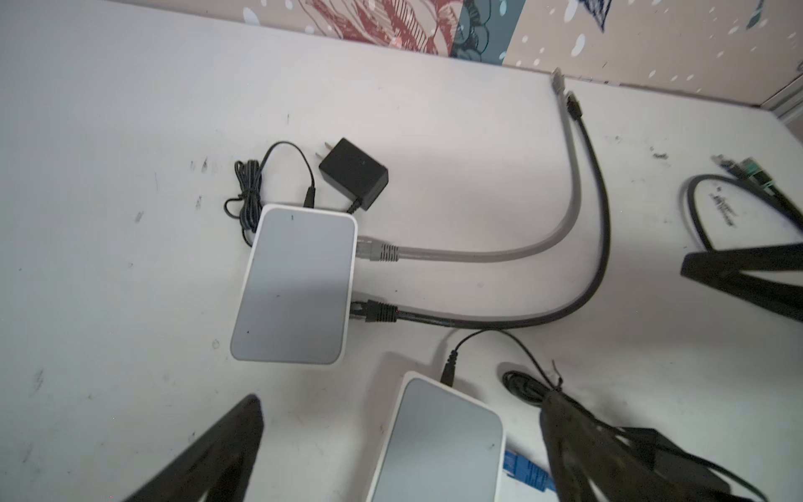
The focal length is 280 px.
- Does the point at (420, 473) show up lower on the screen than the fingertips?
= yes
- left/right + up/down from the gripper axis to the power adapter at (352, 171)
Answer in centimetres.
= left: 3.6 / up: 3.3
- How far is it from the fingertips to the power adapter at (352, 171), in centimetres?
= 18.2
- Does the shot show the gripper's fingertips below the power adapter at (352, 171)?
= yes
